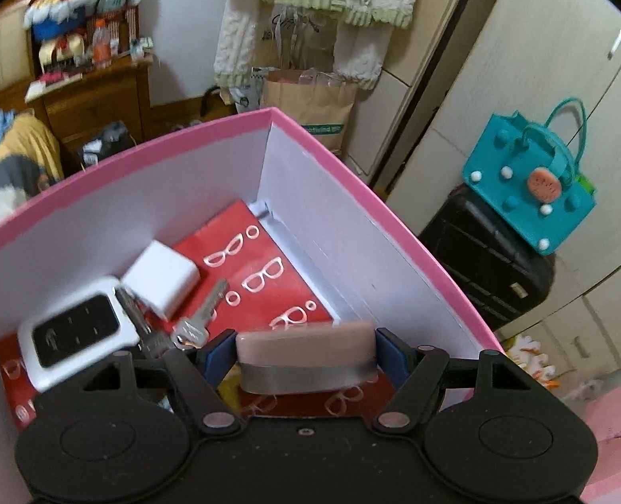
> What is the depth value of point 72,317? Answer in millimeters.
154 millimeters
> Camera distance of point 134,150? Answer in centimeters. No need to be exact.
13 centimeters
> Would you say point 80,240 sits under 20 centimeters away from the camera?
yep
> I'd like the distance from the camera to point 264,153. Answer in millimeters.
207 millimeters
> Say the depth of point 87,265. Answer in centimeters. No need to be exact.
16 centimeters
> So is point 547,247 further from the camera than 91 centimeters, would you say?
nope
